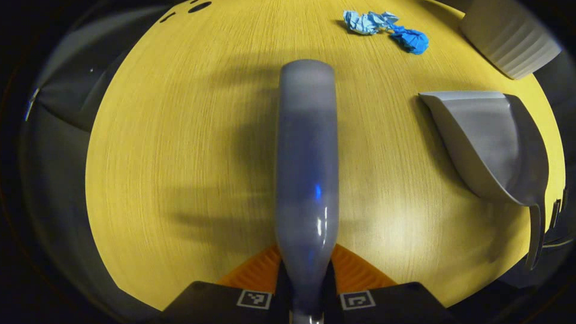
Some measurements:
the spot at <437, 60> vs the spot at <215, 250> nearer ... The spot at <215, 250>.
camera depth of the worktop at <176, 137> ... 161 mm.
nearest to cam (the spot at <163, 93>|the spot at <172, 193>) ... The spot at <172, 193>.
